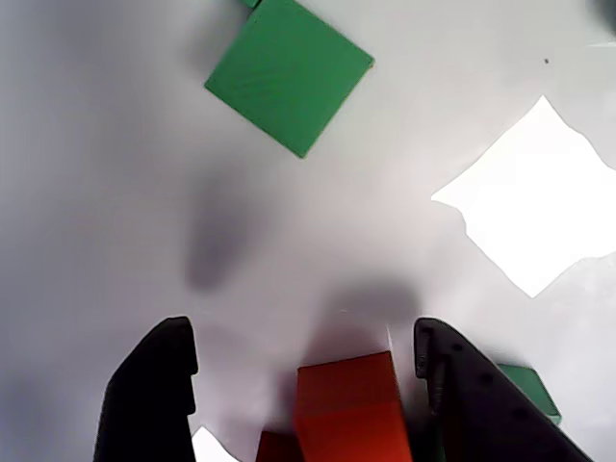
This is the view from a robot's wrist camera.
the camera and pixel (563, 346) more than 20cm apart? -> no
